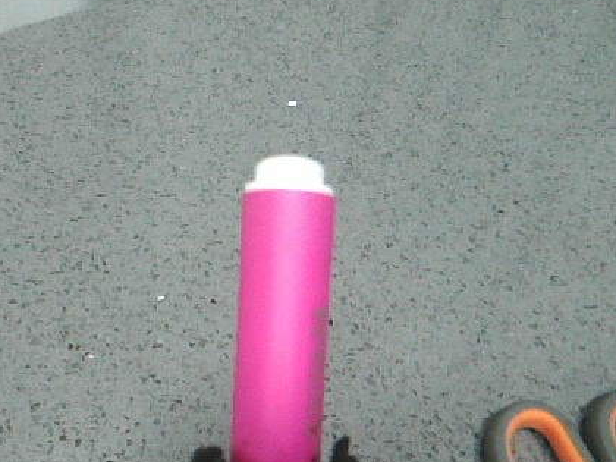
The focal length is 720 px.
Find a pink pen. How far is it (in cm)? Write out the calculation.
Pixel: (288, 219)
Edge pixels: (234, 417), (320, 422)
Apparent size = sqrt((320 - 234)**2 + (422 - 417)**2) = 86 px
Physical size ~ 1.3 cm
Depth = focal length * physical size / apparent size = 720 * 1.3 / 86 = 10.9 cm
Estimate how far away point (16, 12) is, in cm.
37.9
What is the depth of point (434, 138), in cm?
34.7
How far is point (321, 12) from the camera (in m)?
0.409
